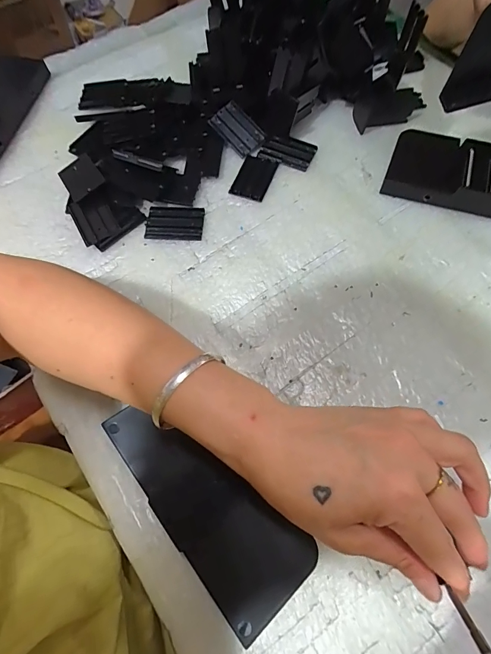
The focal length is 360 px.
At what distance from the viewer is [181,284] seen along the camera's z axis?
327 millimetres

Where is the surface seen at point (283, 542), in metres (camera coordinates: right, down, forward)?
(0.024, 0.140, 0.235)

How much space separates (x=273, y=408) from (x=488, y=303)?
239mm

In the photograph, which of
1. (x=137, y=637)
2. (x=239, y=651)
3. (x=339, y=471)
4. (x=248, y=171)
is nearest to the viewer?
(x=339, y=471)

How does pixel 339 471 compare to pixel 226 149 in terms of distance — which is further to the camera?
pixel 226 149

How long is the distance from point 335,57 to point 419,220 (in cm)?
18.5

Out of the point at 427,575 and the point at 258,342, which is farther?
the point at 258,342

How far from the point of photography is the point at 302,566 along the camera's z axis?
0.23 metres

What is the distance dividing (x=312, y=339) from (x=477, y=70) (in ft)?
0.78

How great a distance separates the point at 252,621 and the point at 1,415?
606 millimetres

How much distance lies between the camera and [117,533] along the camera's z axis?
257 mm

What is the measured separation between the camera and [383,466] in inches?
6.54

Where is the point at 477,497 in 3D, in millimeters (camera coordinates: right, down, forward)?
(126, 93, 197)

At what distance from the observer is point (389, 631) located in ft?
0.77

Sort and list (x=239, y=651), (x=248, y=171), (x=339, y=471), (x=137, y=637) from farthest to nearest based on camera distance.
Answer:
(x=248, y=171), (x=137, y=637), (x=239, y=651), (x=339, y=471)

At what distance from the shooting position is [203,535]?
233 millimetres

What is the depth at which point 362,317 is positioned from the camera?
31.3 cm

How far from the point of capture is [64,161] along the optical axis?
14.84 inches

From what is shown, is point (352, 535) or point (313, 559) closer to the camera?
point (352, 535)

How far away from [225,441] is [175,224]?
23.0 cm

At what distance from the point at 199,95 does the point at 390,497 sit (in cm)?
42.5

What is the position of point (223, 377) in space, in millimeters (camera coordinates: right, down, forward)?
(-13, 30, 211)

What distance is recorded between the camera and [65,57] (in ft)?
1.43
